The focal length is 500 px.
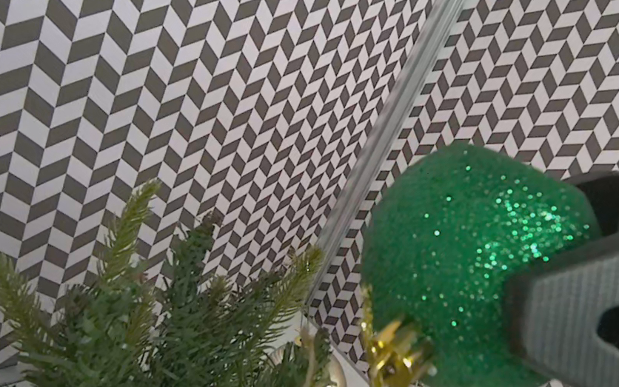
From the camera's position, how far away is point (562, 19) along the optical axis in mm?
675

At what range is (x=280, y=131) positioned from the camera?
0.678 meters

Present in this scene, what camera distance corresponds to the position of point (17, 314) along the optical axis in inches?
8.65

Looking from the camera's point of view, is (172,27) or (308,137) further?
(308,137)

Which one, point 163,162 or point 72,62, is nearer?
point 72,62

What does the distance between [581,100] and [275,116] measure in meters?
0.420

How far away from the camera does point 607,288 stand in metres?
0.085

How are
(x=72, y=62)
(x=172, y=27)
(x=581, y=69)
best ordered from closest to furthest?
(x=72, y=62)
(x=172, y=27)
(x=581, y=69)

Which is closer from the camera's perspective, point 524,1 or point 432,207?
point 432,207

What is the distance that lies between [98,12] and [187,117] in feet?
0.484

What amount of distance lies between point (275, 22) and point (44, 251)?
33.8cm

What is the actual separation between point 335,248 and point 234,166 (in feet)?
1.028

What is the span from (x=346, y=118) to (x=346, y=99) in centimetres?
3.5

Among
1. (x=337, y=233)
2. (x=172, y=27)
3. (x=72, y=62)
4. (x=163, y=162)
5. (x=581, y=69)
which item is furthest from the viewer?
(x=337, y=233)

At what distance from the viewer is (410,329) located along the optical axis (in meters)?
0.100

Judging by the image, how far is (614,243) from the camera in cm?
9.0

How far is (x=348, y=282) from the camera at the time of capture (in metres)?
0.891

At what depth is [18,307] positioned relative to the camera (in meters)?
0.221

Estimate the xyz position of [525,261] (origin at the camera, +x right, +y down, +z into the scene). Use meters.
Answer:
(0.042, 0.012, 0.093)

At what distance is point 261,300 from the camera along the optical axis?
0.242 meters

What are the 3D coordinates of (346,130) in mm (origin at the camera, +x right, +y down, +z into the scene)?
(66, -92, 792)

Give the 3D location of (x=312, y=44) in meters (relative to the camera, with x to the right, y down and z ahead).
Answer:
(0.009, -0.173, 0.627)
